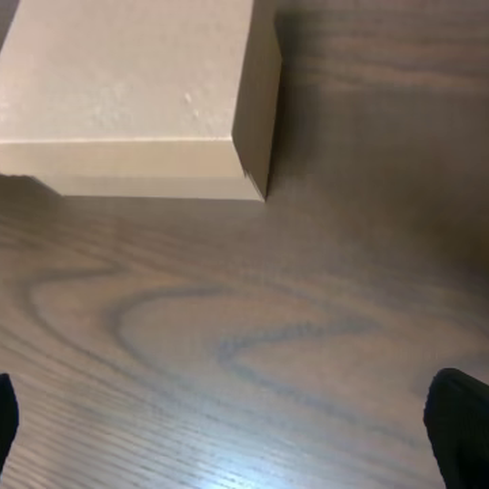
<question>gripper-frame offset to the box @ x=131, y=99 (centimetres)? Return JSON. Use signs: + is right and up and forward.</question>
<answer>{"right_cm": -5.5, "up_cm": 3.8, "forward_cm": 21.7}</answer>
